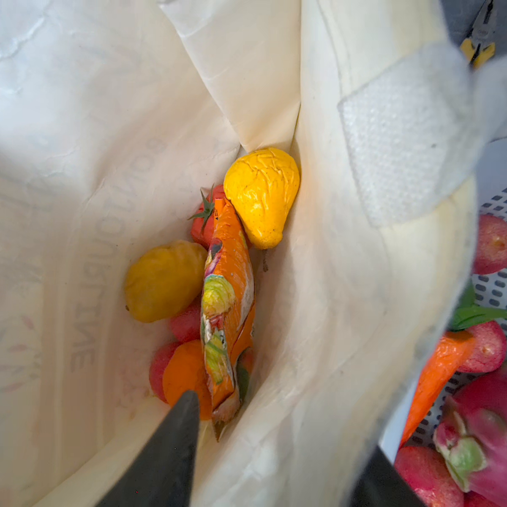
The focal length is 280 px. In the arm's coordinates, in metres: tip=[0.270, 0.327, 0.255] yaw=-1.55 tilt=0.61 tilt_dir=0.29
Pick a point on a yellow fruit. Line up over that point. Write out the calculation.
Yellow fruit: pixel (260, 185)
Where the gripper would land: (294, 316)
Error right in the picture ~ -0.017 m
Error up in the picture ~ 0.105 m
Picture right, in the arm's axes = (cos(yaw), sin(yaw)) = (cos(-1.55), sin(-1.55)) = (0.021, -1.000)
Picture up, in the arm's axes = (-sin(yaw), cos(yaw)) = (1.000, 0.021)
Move = error right * picture right + error up * picture up = -0.017 * (0.021, -1.000) + 0.105 * (1.000, 0.021) = (0.105, 0.019) m
Goal = tip + move = (0.270, 0.327) + (0.105, 0.019) = (0.375, 0.346) m
Length of the move = sqrt(0.105**2 + 0.019**2) = 0.107 m
Lined up already (within 0.02 m)? 0.107 >= 0.02, so no
